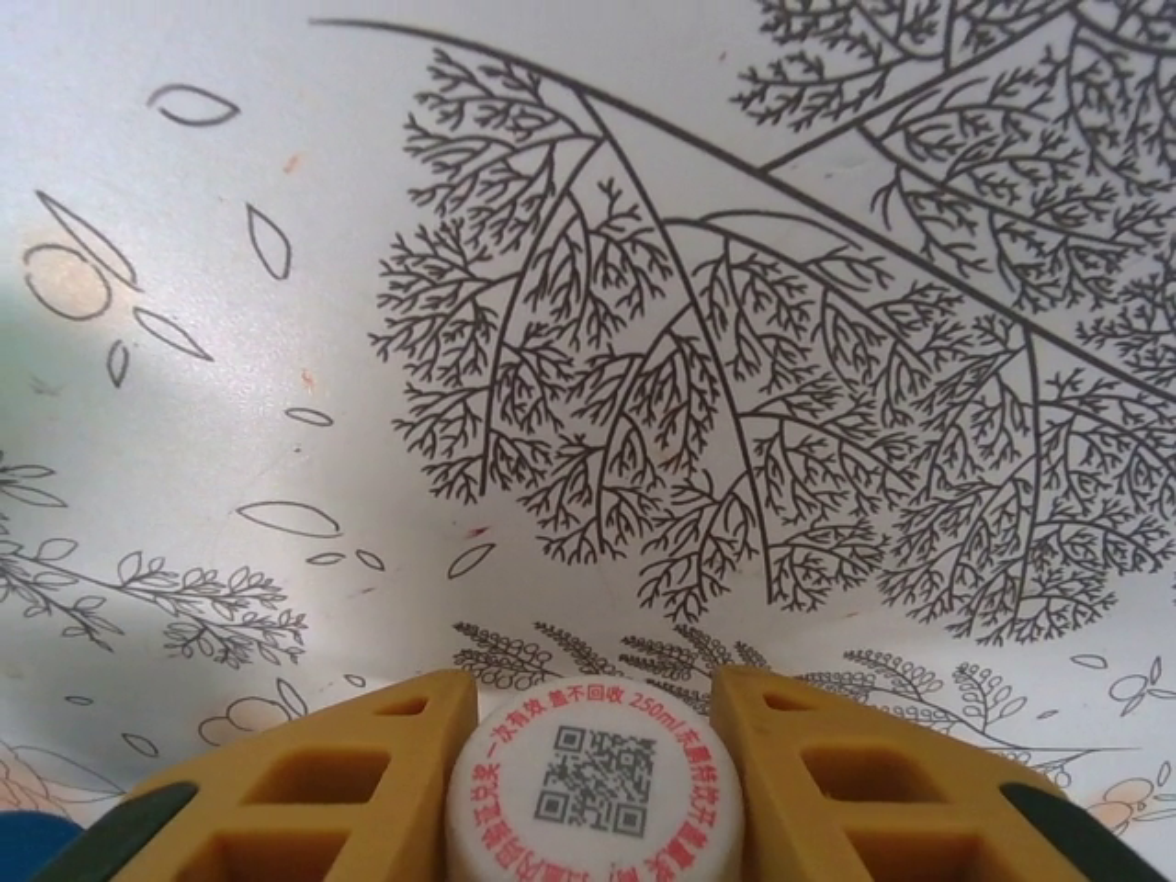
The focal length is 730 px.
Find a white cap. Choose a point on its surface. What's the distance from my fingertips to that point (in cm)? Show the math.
Where the fingertips would meet: pixel (594, 703), depth ~ 9.4 cm
White cap: pixel (599, 781), depth ~ 7.2 cm
Forward = object depth - fingertip depth = 7.2 - 9.4 = -2.2 cm
Right of the fingertips ~ 0.0 cm
Down from the fingertips ~ 0.0 cm
Distance = sqrt(forward**2 + right**2 + down**2) = sqrt((-2.2)**2 + 0.0**2 + 0.0**2) = 2.2 cm
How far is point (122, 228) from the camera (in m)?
0.065
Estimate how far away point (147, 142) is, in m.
0.061
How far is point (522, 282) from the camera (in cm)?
7.0
